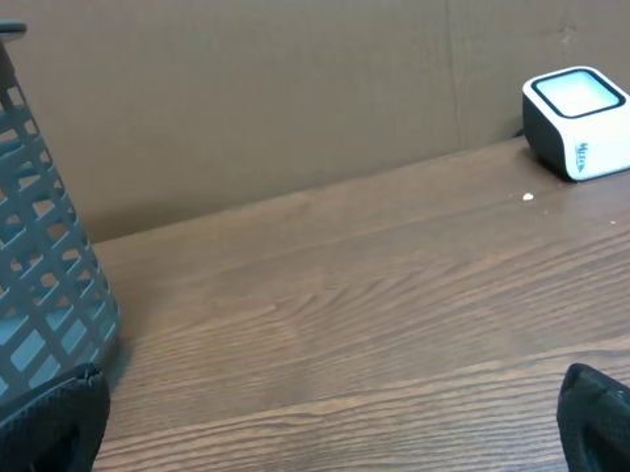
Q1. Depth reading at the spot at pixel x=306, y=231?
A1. Roughly 20.4 inches.

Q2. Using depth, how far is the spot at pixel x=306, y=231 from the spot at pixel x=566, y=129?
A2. Roughly 11.9 inches.

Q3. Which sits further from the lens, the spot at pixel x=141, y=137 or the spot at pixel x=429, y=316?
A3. The spot at pixel x=141, y=137.

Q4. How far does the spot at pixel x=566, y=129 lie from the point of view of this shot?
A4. Roughly 16.9 inches.

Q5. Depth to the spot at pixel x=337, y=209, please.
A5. Roughly 21.4 inches.

